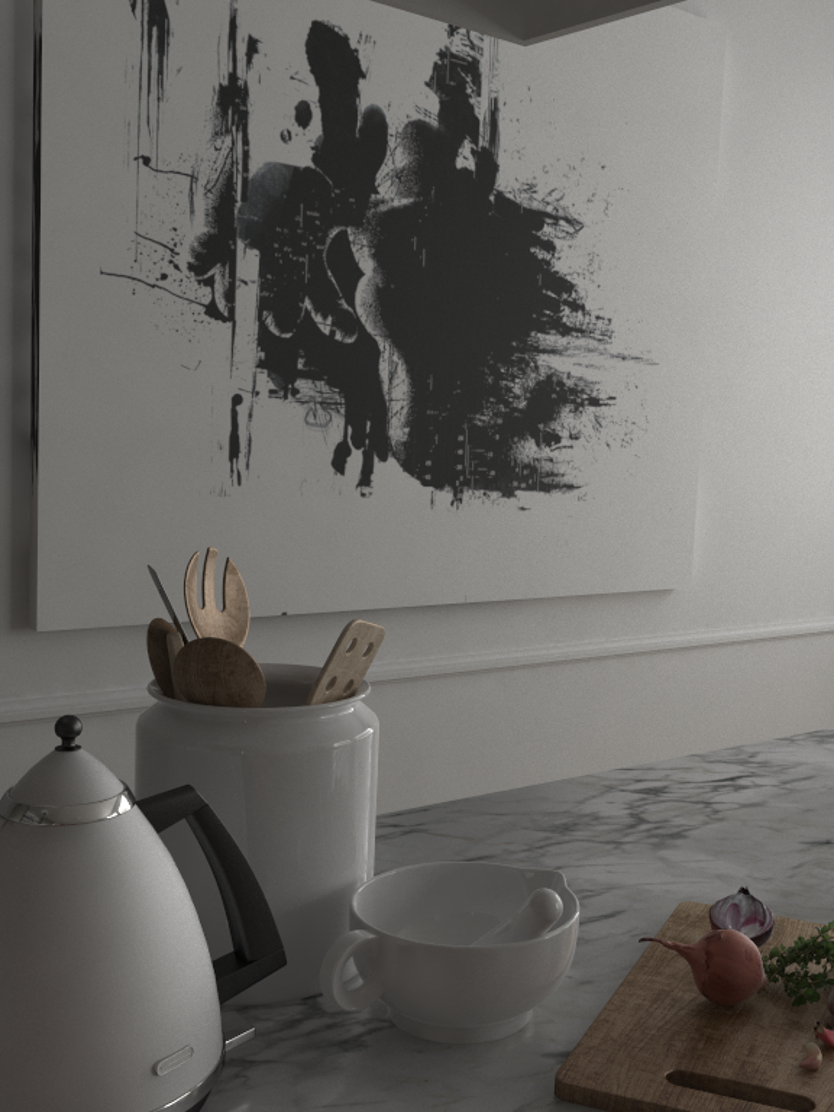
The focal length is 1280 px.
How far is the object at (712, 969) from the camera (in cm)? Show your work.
Endpoints: (654, 937), (735, 1006)
Actual size ≈ 7.5 cm
Size in pixels = √((735 − 654)² + (1006 − 937)²) = 106 px
Distance = focal length × actual size ÷ size in pixels = 1280 × 7.5 ÷ 106 = 90.6 cm
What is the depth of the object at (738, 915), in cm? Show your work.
Endpoints: (711, 906), (772, 928)
Actual size ≈ 5.1 cm
Size in pixels = √((772 − 711)² + (928 − 906)²) = 65 px
Distance = focal length × actual size ÷ size in pixels = 1280 × 5.1 ÷ 65 = 100.4 cm
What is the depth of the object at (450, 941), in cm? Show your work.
Endpoints: (326, 954), (573, 954)
Actual size ≈ 17.1 cm
Size in pixels = 573 − 326 = 247 px
Distance = focal length × actual size ÷ size in pixels = 1280 × 17.1 ÷ 247 = 88.6 cm
